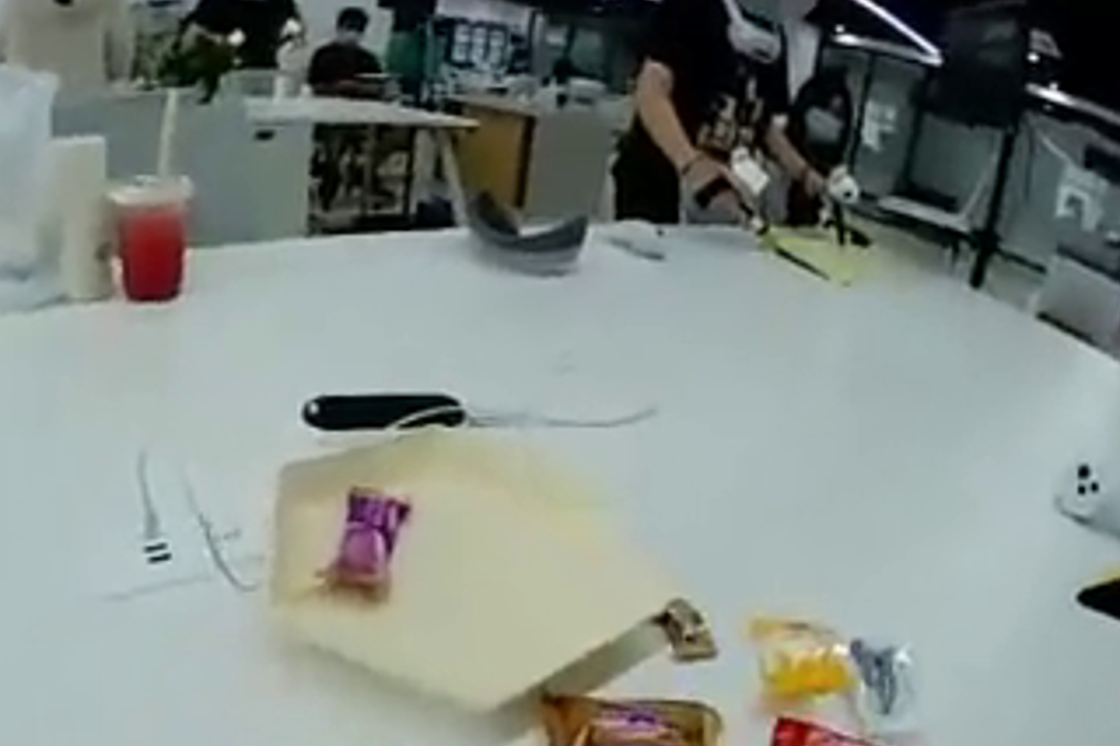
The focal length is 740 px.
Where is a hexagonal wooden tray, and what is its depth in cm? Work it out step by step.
Pixel: (495, 604)
Edges: (278, 504), (646, 627)
Size in pixels = √((646 - 278)² + (627 - 504)²) = 388 px
Physical size ≈ 20.3 cm
Depth = focal length × physical size / size in pixels = 740 × 20.3 / 388 = 38.7 cm
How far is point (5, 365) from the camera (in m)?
0.56
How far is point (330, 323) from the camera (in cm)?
71.3
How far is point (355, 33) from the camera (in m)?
4.18
